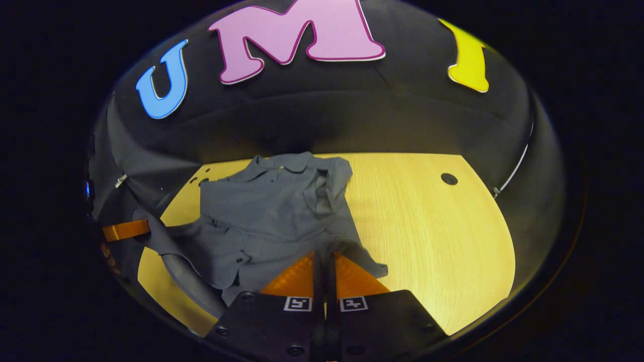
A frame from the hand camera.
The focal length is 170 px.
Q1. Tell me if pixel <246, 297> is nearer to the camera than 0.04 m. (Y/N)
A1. N.

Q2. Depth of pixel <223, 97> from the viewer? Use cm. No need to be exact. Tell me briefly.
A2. The estimated depth of pixel <223, 97> from the camera is 29 cm.

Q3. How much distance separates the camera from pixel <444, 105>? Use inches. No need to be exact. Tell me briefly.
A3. Pixel <444, 105> sits 11 in from the camera.

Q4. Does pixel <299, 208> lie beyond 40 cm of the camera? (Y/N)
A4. N.

